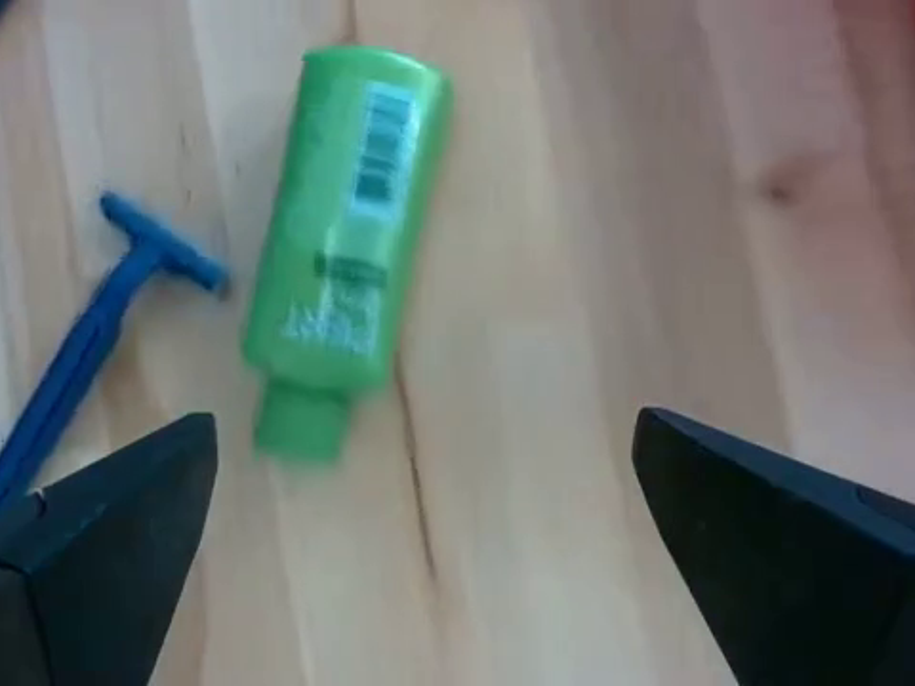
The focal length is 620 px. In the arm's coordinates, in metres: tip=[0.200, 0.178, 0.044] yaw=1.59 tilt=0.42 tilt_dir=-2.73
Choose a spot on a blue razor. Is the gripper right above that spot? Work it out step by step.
Blue razor: at (90, 353)
Going straight down, the gripper lands at: (456, 417)
Error right in the picture ≈ -0.094 m
Error up in the picture ≈ 0.016 m
Picture right, in the arm's axes = (cos(yaw), sin(yaw)) = (cos(1.59), sin(1.59)) = (-0.019, 1.000)
Picture up, in the arm's axes = (-sin(yaw), cos(yaw)) = (-1.000, -0.019)
Move = error right · picture right + error up · picture up = -0.094 · (-0.019, 1.000) + 0.016 · (-1.000, -0.019) = (-0.014, -0.094) m
New position = tip + move = (0.200, 0.178) + (-0.014, -0.094) = (0.186, 0.084) m
Distance to move = √((-0.014)² + (-0.094)²) = 0.095 m
Lined up (within 0.02 m)? 0.095 ≥ 0.02, so no
